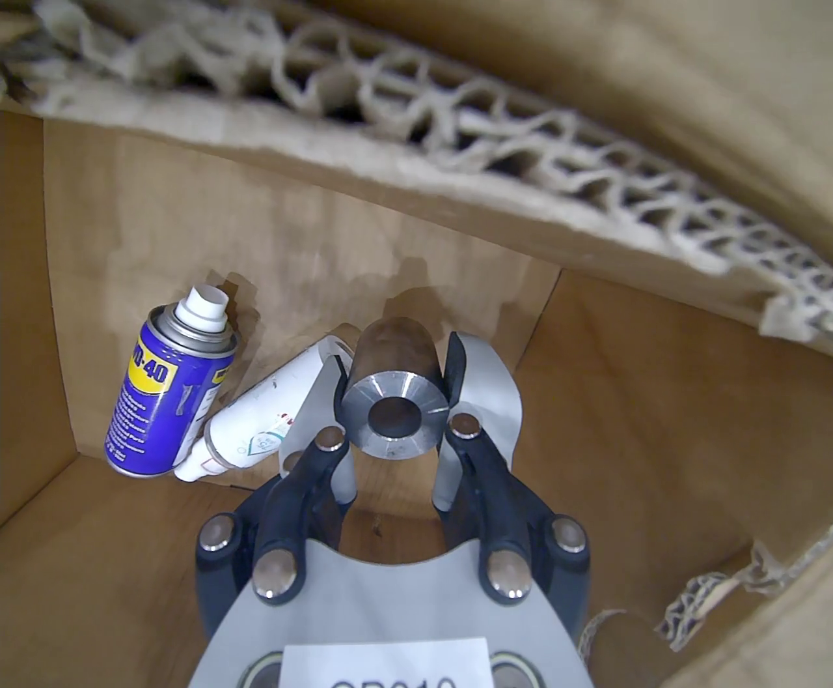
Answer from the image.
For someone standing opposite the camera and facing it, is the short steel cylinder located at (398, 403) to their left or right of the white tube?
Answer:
Left.
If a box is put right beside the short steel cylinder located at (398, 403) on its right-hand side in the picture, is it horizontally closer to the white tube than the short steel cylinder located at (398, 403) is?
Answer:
No.
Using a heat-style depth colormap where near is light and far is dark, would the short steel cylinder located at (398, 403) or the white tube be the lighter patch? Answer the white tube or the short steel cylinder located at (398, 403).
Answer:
The short steel cylinder.
